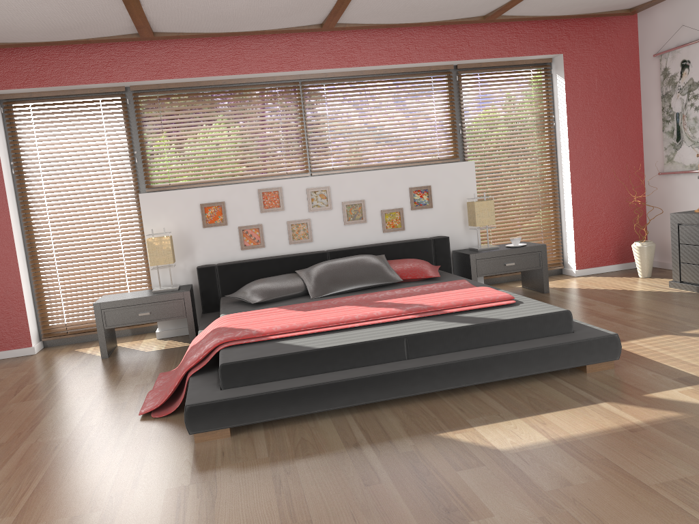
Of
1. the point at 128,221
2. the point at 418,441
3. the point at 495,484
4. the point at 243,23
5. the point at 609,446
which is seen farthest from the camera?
the point at 128,221

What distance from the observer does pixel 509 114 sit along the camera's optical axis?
5749mm

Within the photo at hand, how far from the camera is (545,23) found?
5558mm

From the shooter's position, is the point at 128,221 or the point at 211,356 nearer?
the point at 211,356

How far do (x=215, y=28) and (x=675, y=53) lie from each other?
3944 mm

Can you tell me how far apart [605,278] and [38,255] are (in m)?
5.01

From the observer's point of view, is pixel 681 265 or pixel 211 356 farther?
pixel 681 265

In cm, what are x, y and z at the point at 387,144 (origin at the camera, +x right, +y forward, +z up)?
(35, 554, 108)

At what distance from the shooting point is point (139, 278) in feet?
17.1

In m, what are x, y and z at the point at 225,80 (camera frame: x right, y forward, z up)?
(-1.06, 5.18, 1.56)

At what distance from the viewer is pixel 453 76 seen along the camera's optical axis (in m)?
5.64

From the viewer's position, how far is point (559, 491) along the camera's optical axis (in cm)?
201

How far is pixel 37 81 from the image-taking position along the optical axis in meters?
4.74

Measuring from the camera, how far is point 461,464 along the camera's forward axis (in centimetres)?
226

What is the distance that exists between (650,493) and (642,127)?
189 inches

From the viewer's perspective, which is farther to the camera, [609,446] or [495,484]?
[609,446]

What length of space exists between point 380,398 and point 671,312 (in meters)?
2.45

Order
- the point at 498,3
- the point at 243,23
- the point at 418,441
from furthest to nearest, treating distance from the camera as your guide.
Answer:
the point at 498,3
the point at 243,23
the point at 418,441

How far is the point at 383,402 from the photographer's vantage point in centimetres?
300

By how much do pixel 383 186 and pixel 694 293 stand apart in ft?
8.54

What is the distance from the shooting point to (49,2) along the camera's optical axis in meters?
3.58

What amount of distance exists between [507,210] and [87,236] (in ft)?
12.5

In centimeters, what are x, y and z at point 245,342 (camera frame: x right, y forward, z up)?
(-54, 316, -42)
